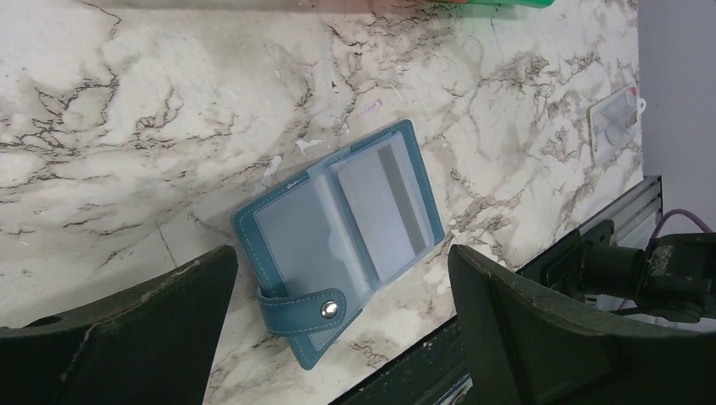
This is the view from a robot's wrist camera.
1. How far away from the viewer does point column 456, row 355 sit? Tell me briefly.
Maybe 33.4 cm.
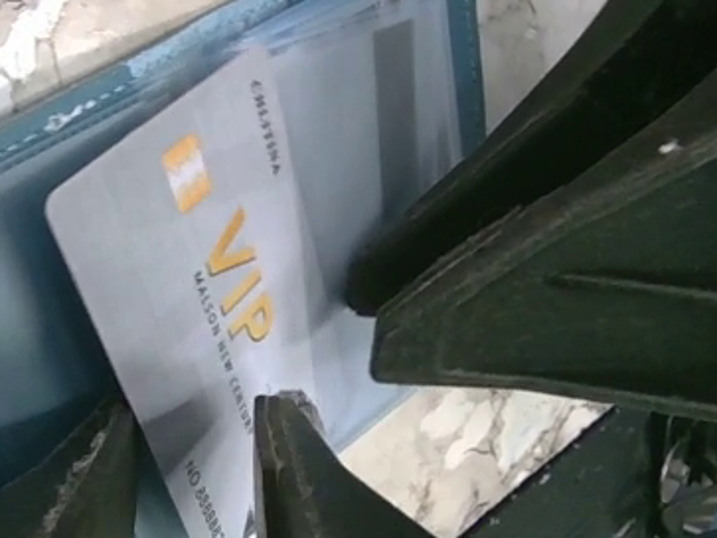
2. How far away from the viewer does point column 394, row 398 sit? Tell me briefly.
Maybe 21.0 cm.
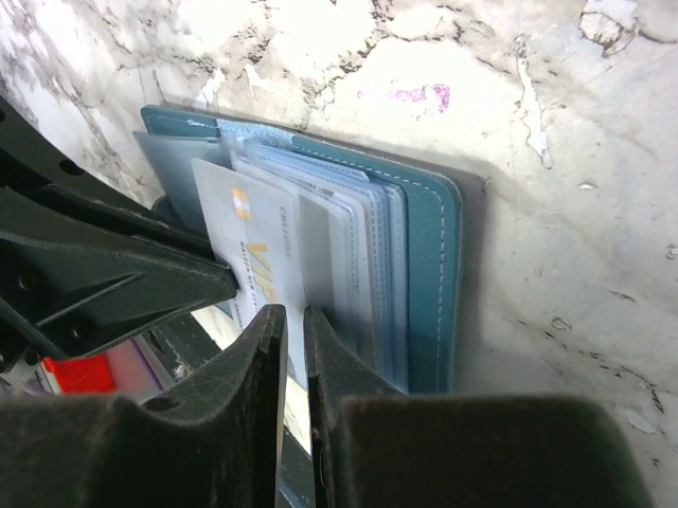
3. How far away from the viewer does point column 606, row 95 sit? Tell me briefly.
Maybe 7.6 cm.
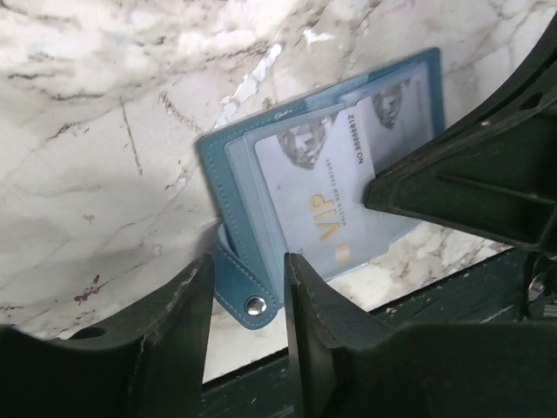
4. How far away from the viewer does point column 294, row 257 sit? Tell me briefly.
Maybe 13.5 cm.
